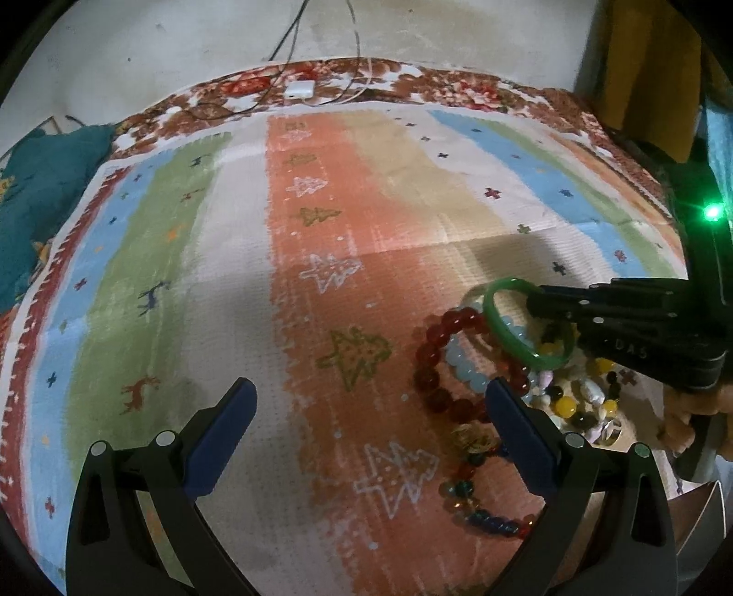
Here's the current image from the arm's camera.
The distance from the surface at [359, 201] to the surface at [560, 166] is 420 mm.
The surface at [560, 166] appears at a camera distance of 392 mm.
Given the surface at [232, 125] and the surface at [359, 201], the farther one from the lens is the surface at [232, 125].
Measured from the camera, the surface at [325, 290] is 185 mm away.
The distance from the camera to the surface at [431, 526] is 100 mm.
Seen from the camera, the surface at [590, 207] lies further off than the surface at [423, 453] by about 173 mm.
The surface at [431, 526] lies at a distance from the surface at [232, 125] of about 613 mm.
